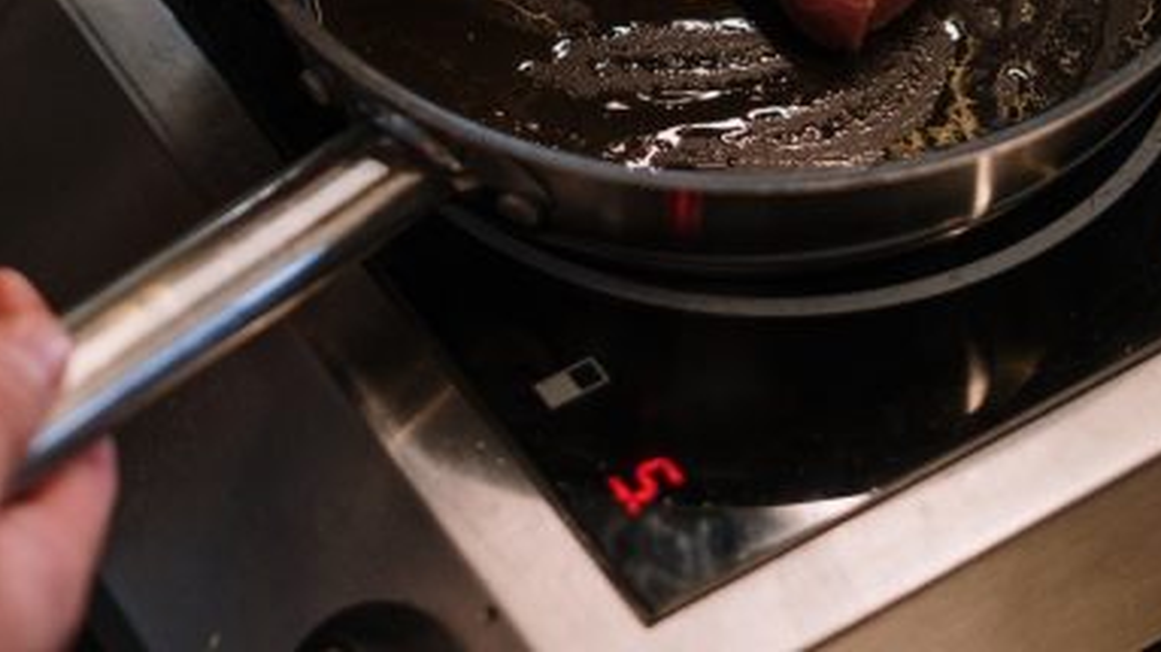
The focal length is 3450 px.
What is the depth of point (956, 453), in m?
0.820
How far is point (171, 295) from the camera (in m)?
0.768
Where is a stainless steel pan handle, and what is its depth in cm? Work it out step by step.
Pixel: (228, 283)
Endpoints: (10, 486), (407, 153)
Size in pixels = sqrt((407 - 10)**2 + (486 - 153)**2) = 518 px
True size ~ 11.7 cm
Depth = focal length * true size / size in pixels = 3450 * 11.7 / 518 = 77.9 cm
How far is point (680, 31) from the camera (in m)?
0.903
